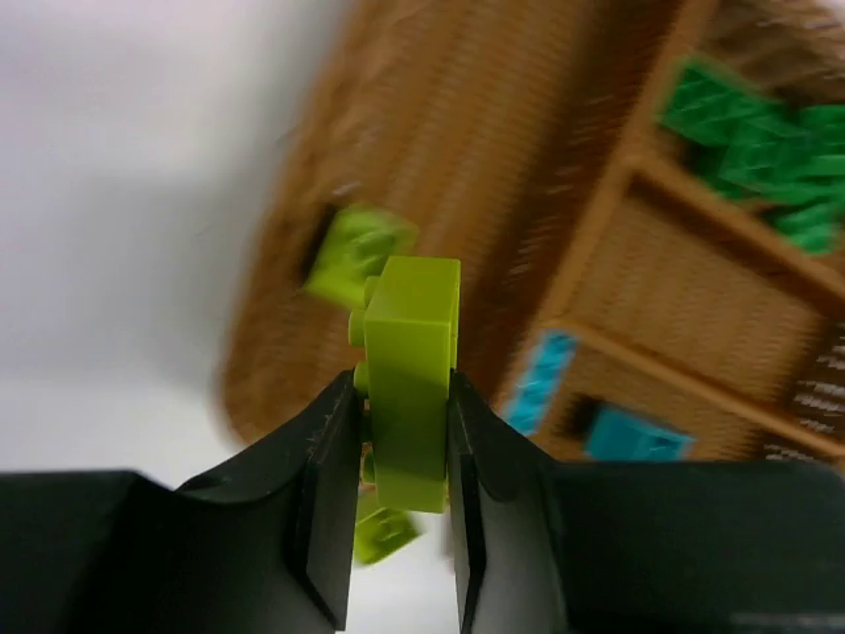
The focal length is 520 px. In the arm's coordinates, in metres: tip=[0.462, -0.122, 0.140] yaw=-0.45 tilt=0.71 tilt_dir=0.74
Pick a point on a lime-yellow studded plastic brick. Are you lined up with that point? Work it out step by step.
Lime-yellow studded plastic brick: at (405, 326)
Where the gripper would land if it went straight down: (403, 381)
Error right in the image ≈ -0.008 m
Error up in the image ≈ 0.024 m
Image right, in the arm's axes = (cos(yaw), sin(yaw)) = (cos(-0.45), sin(-0.45)) = (0.900, -0.435)
Image up, in the arm's axes = (-sin(yaw), cos(yaw)) = (0.435, 0.900)
Move = error right × image right + error up × image up = -0.008 × (0.900, -0.435) + 0.024 × (0.435, 0.900) = (0.003, 0.025) m
Goal = tip + move = (0.462, -0.122) + (0.003, 0.025) = (0.465, -0.097) m
Length of the move = √(0.003² + 0.025²) = 0.025 m
Lined up (within 0.02 m)? 0.025 ≥ 0.02, so no
